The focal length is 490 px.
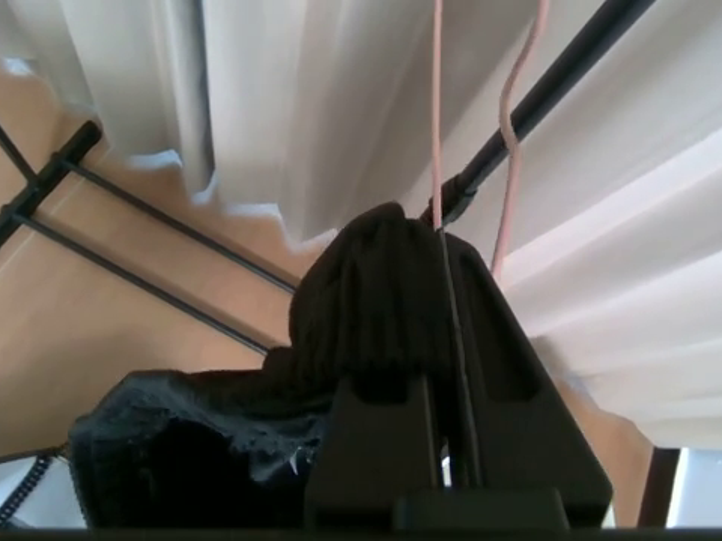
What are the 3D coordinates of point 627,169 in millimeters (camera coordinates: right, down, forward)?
(326, -124, 577)

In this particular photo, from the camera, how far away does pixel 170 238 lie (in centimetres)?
122.3

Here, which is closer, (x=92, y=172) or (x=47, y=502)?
(x=47, y=502)

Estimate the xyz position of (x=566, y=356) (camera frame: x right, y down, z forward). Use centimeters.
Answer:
(50.7, 21.4, 117.6)

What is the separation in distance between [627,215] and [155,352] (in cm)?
99.6

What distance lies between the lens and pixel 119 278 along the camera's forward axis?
1.167 meters

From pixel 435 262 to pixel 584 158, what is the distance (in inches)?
23.36

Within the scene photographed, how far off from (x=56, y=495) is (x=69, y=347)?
38.6 cm

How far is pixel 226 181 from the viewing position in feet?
3.661

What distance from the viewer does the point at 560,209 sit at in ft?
2.302

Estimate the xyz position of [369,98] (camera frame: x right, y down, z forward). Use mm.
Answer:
(14, -265, 754)

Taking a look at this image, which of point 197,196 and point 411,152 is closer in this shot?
point 411,152

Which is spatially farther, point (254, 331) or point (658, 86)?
point (254, 331)

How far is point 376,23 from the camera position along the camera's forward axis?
60.4 cm

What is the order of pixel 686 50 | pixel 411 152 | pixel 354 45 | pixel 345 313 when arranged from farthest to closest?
pixel 411 152
pixel 354 45
pixel 686 50
pixel 345 313

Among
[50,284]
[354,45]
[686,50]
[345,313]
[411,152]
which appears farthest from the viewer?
[50,284]

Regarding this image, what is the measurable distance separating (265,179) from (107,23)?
0.407m

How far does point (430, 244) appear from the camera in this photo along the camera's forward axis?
4.66 inches

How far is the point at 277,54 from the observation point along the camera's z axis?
0.748m

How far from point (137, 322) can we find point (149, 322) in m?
0.025

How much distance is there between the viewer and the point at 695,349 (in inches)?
33.83

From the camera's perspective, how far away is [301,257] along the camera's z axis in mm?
1283

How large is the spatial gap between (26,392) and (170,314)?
1.043 feet
